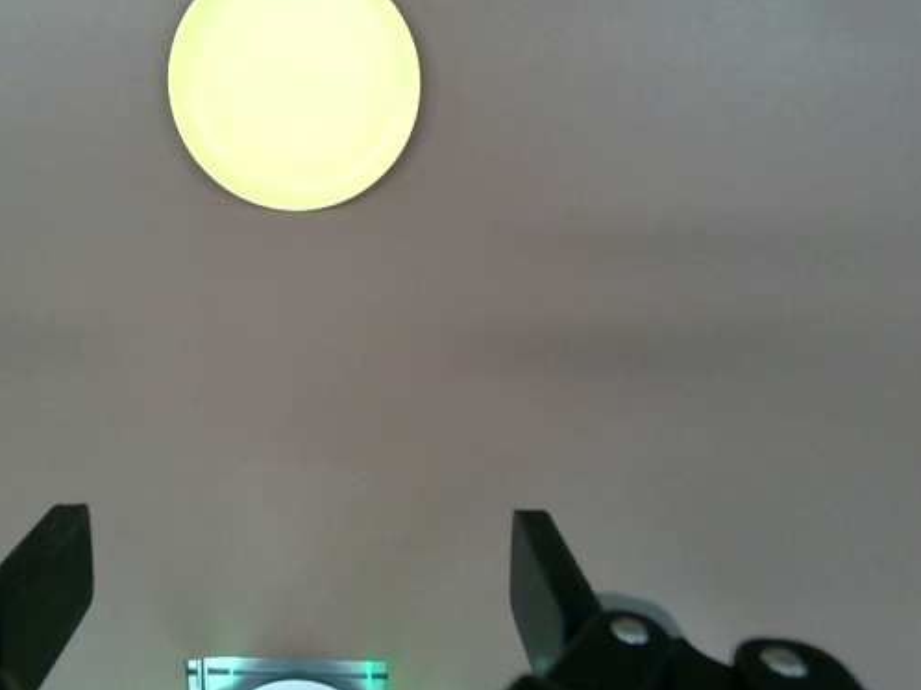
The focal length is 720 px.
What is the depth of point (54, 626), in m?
0.132
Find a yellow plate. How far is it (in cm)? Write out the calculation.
Position in the image: (296, 71)
Edges: (169, 81), (418, 81)
Span in the image = 418 - 169 = 249 px
Real span ≈ 18.7 cm
Distance from the camera = focal length × real span / span in the image = 720 × 18.7 / 249 = 54.1 cm
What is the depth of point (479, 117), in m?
0.552
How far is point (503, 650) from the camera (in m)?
0.686
